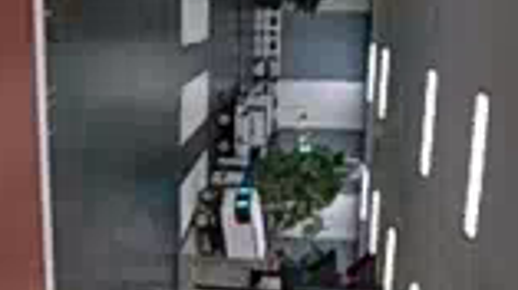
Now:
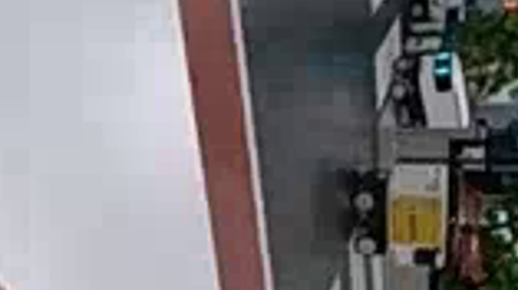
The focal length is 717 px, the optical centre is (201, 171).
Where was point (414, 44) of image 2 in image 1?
[218, 177]
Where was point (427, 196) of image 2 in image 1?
out of view
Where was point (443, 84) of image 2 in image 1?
[243, 216]
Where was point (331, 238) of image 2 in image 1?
out of view
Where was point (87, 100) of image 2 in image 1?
out of view
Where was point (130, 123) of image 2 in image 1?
out of view
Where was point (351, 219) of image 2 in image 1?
out of view
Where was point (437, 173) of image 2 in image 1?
out of view
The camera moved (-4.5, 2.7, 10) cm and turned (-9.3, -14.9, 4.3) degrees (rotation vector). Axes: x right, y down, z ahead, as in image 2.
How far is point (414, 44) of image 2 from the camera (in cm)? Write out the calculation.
In image 1: (218, 177)
Lens distortion: small
Without the rotation = (218, 177) rotated by (9.3, 14.9, -4.3) degrees = (408, 48)
Shift in x = 408 - 414 = -6 px, too small to triangulate
Depth by eye ≈ 887.1 cm
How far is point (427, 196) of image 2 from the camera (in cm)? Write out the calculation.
In image 1: out of view, so can't triangulate
Depth by eye ≈ 525.5 cm
